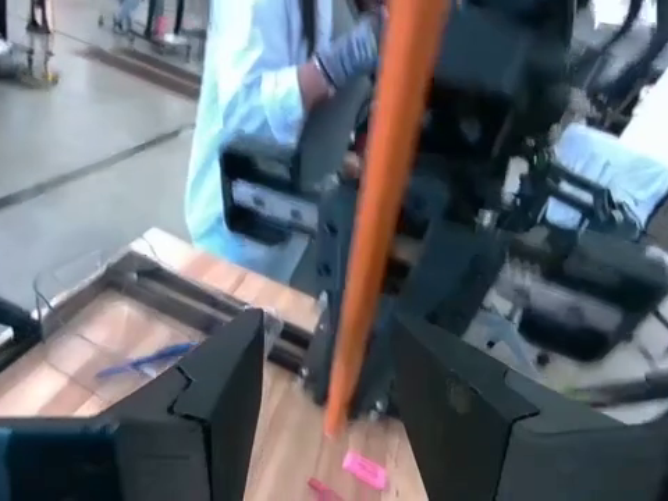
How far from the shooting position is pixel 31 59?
3515mm

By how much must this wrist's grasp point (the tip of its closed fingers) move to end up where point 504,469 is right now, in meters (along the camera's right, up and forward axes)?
(0.023, -0.010, -0.047)

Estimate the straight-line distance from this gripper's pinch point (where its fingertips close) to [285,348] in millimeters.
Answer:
560

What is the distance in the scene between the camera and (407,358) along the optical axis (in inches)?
3.72

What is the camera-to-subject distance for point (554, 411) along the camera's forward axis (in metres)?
0.065

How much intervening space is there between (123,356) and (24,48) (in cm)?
415.2

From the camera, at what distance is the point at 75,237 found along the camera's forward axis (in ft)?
6.926

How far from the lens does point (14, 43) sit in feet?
11.211

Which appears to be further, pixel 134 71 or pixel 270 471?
pixel 134 71

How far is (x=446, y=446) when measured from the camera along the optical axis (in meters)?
0.080

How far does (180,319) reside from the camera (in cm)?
64.2

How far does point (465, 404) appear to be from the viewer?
7.2 centimetres

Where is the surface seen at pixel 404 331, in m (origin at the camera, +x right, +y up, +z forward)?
(0.014, -0.017, 0.096)

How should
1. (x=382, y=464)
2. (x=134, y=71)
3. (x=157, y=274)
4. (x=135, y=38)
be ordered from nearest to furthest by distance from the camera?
(x=382, y=464) < (x=157, y=274) < (x=134, y=71) < (x=135, y=38)

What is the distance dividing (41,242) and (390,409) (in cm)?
200.9

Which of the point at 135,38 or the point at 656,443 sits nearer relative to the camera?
the point at 656,443

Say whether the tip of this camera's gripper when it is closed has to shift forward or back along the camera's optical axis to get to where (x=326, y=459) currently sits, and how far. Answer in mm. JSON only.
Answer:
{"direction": "forward", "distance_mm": 422}

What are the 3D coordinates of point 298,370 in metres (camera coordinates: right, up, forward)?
(-0.051, -0.170, 0.634)

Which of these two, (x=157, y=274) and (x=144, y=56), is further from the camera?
(x=144, y=56)

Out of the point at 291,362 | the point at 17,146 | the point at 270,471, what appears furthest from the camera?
the point at 17,146

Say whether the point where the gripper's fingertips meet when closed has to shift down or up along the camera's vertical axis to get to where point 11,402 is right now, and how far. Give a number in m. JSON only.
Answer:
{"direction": "down", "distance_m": 0.143}

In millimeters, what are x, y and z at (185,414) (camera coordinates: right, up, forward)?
(-20, -22, 58)

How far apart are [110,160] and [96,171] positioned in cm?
21.6

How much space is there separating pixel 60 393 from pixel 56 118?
343.2 centimetres

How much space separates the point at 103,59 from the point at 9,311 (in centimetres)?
493.7

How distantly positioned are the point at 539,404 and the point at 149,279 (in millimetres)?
681

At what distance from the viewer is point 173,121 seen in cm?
392.0
